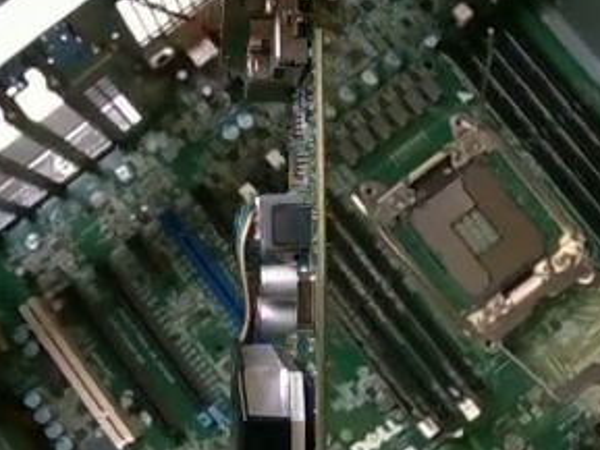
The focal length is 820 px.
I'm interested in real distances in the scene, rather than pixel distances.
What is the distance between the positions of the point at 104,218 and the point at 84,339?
0.06 metres

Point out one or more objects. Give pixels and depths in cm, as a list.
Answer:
- gpu (281, 332): 13.4 cm

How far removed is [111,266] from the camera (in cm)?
40.4

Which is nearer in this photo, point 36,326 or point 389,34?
point 36,326

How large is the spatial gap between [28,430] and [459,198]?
24.3 cm

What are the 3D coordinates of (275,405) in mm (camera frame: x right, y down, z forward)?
(-4, 27, 123)

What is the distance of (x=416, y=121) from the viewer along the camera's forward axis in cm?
41.4

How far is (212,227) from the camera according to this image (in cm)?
40.7

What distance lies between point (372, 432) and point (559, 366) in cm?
9.4

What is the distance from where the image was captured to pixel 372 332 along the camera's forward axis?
403 mm

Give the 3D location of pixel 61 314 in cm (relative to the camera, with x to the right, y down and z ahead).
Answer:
(-12.0, 4.5, 40.1)

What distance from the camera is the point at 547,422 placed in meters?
0.40

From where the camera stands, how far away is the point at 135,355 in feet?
1.32

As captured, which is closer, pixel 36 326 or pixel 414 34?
pixel 36 326

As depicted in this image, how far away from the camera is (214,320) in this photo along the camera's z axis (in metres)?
0.41

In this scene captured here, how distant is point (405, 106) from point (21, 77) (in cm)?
19.3

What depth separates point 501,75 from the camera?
0.41 metres
